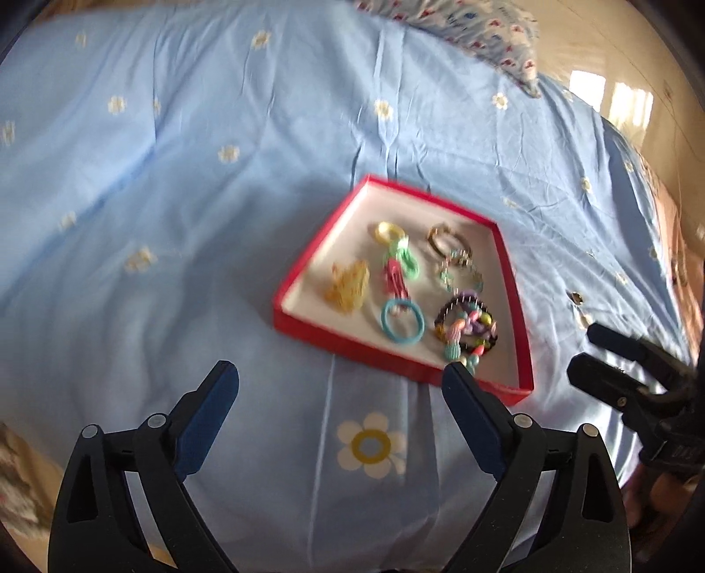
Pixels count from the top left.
The estimated depth of point x=487, y=313 from the camera is 9 inches.
The depth of point x=437, y=255 is 12 inches.
Point x=246, y=126 sits 19 inches from the camera.
Of point x=555, y=241 and point x=135, y=398, the one sitting further away is point x=555, y=241.
